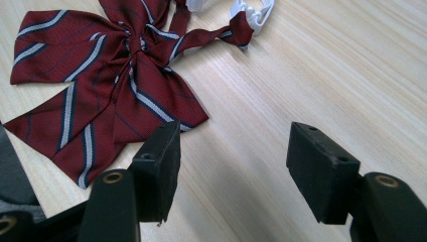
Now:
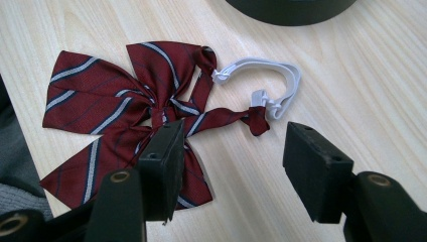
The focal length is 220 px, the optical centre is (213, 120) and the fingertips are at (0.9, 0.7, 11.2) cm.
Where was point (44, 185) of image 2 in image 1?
[11, 129]
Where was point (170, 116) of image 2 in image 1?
[149, 41]
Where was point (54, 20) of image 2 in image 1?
out of view
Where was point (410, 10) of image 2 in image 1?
out of view
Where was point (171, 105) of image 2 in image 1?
[149, 32]
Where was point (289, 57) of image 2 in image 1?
out of view
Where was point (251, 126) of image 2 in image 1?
[234, 40]
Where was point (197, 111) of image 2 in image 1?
[177, 35]
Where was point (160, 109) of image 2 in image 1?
[137, 36]
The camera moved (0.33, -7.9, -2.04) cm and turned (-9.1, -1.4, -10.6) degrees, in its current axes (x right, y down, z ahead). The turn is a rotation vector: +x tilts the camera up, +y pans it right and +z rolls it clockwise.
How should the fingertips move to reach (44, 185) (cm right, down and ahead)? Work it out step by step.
Match in image 1: (11, 129)
Lens distortion: small
Corrected for the turn = (11, 129) rotated by (9.1, 1.4, 10.6) degrees = (22, 57)
Shift in y = 57 − 185 = -128 px
Pixels from centre = 57 − 120 = -63 px
Depth = (focal length × move down − pixels from centre × move ahead) / shift = (220 × (-7.9) − (-63) × (-2.04)) / (-128) = (-1738 − 128.52) / (-128) = -1866.52 / (-128) = 14.6 cm
Right of the camera = (x − centre x) × depth / focal length = (44 − 213) × 14.6 / 220 = -11.2 cm
Down from the camera = (y − centre y) × depth / focal length = (185 − 120) × 14.6 / 220 = 4.3 cm
Offset = (right, down, depth) − fingertips = (-11.2, 4.3, 14.6) − (0.9, 0.7, 11.2) = (-12.1, 3.6, 3.4) cm
Is that point where the fingertips would close? no
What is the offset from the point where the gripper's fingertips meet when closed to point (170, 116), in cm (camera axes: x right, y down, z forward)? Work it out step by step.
Match in image 1: (149, 41)
Lens distortion: small
Corrected for the turn = (149, 41) rotated by (9.1, 1.4, 10.6) degrees = (170, -11)
Shift in y = -11 − 116 = -127 px
Pixels from centre = -11 − 120 = -131 px
Depth = (focal length × move down − pixels from centre × move ahead) / shift = (220 × (-7.9) − (-131) × (-2.04)) / (-127) = (-1738 − 267.24) / (-127) = -2005.24 / (-127) = 15.8 cm
Right of the camera = (x − centre x) × depth / focal length = (170 − 213) × 15.8 / 220 = -3.1 cm
Down from the camera = (y − centre y) × depth / focal length = (116 − 120) × 15.8 / 220 = -0.3 cm
Offset = (right, down, depth) − fingertips = (-3.1, -0.3, 15.8) − (0.9, 0.7, 11.2) = (-4.0, -1.0, 4.6) cm
Is that point where the fingertips would close? no
